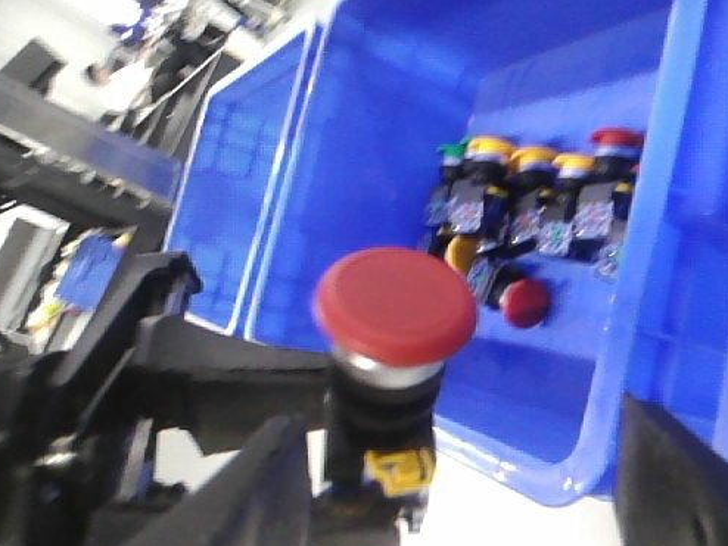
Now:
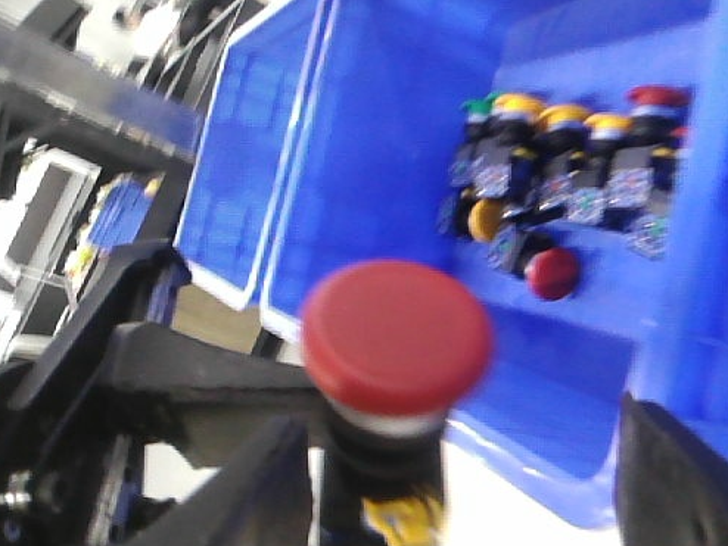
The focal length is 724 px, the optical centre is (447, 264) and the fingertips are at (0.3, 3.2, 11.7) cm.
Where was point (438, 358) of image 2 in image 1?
[437, 319]
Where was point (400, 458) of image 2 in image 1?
[398, 411]
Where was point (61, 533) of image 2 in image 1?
[89, 502]
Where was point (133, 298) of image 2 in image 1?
[150, 303]
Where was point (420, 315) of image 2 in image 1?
[421, 287]
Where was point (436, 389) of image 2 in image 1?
[436, 342]
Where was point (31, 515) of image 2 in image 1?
[69, 478]
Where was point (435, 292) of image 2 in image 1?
[428, 270]
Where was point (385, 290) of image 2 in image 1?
[391, 268]
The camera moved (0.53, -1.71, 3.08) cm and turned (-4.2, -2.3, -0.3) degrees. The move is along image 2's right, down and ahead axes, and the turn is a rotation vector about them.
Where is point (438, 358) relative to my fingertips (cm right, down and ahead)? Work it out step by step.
In image 1: (437, 319)
Lens distortion: small
Corrected for the turn = (437, 319) rotated by (4.2, 2.3, 0.3) degrees = (466, 266)
Shift in y = 266 - 358 = -92 px
Pixels from centre = 266 - 264 = 2 px
Depth = (focal length * move down - pixels from centre * move ahead) / shift = (724 * (-1.71) - 2 * 3.08) / (-92) = (-1238.04 - 6.16) / (-92) = -1244.2 / (-92) = 13.5 cm
Right of the camera = (x - centre x) * depth / focal length = (438 - 447) * 13.5 / 724 = -0.2 cm
Down from the camera = (y - centre y) * depth / focal length = (358 - 264) * 13.5 / 724 = 1.8 cm
From the fingertips = (right, down, depth) - fingertips = (-0.2, 1.8, 13.5) - (0.3, 3.2, 11.7) = (-0.5, -1.4, 1.8) cm
Is that point where the fingertips would close? no
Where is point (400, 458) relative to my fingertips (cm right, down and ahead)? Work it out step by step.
In image 1: (398, 411)
Lens distortion: small
Corrected for the turn = (398, 411) rotated by (4.2, 2.3, 0.3) degrees = (427, 356)
Shift in y = 356 - 458 = -102 px
Pixels from centre = 356 - 264 = 92 px
Depth = (focal length * move down - pixels from centre * move ahead) / shift = (724 * (-1.71) - 92 * 3.08) / (-102) = (-1238.04 - 283.36) / (-102) = -1521.4 / (-102) = 14.9 cm
Right of the camera = (x - centre x) * depth / focal length = (400 - 447) * 14.9 / 724 = -1.0 cm
Down from the camera = (y - centre y) * depth / focal length = (458 - 264) * 14.9 / 724 = 4.0 cm
From the fingertips = (right, down, depth) - fingertips = (-1.0, 4.0, 14.9) - (0.3, 3.2, 11.7) = (-1.3, 0.8, 3.2) cm
Is that point where the fingertips would close? no
